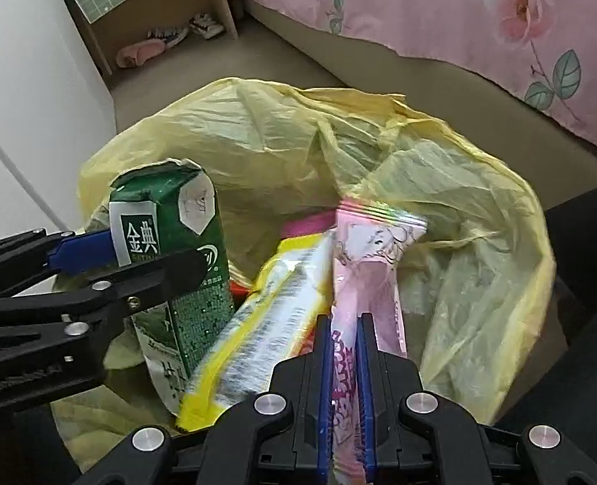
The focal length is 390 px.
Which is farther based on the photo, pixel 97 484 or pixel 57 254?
pixel 57 254

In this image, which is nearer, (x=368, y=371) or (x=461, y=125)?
(x=368, y=371)

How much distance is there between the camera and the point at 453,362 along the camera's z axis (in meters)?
0.117

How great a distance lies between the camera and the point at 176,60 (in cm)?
148.7

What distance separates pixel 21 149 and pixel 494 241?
2.129ft

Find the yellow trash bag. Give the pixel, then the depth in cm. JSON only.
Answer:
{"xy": [469, 209], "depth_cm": 14.8}

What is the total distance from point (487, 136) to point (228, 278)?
0.537 metres

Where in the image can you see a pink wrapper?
[360, 311]

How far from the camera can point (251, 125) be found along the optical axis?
21.0cm

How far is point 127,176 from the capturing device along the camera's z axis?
0.164m

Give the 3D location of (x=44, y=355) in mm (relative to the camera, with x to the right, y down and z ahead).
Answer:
(-70, 31, 88)

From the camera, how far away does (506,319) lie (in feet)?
0.374

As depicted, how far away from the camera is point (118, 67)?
1577mm

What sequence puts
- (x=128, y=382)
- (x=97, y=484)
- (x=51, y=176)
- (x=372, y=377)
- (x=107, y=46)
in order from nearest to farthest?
(x=97, y=484)
(x=372, y=377)
(x=128, y=382)
(x=51, y=176)
(x=107, y=46)

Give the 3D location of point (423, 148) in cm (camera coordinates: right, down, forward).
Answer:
(5.7, -4.3, 17.2)

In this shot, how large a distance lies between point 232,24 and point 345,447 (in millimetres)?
1645

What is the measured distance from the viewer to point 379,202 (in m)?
0.173

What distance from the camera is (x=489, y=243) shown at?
0.138m

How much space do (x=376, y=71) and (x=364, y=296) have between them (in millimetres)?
782
